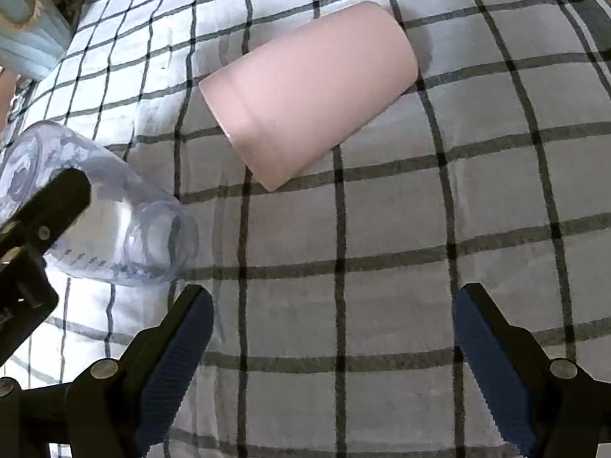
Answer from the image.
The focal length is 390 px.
**Someone wants to drag the sunflower pot at 14,27 to the smooth peach-coloured cup at 311,87. Do they drag it right or left in the picture?**
right

**Can you tell me if the smooth peach-coloured cup at 311,87 is too wide for a gripper that opens to 20 cm? Write 1 for yes and 0 for no.**
0

**When the smooth peach-coloured cup at 311,87 is the comparison point, does the sunflower pot at 14,27 sit farther from the camera or closer to it?**
farther

